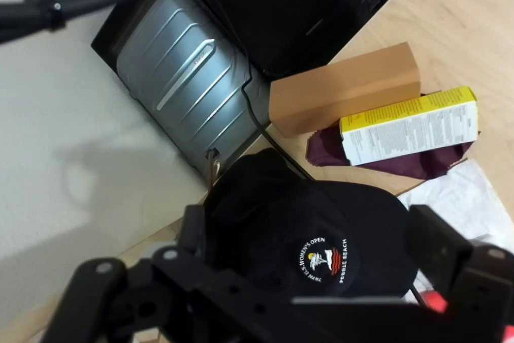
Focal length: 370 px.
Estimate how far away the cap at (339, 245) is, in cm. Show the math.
Physical size ~ 26.1 cm
Opposite edges: (207, 196), (416, 274)
Apparent size = sqrt((416 - 207)**2 + (274 - 196)**2) = 223 px
Depth = focal length * physical size / apparent size = 370 * 26.1 / 223 = 43.3 cm
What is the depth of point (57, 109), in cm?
92.8
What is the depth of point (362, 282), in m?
0.43
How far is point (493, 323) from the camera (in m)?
0.08
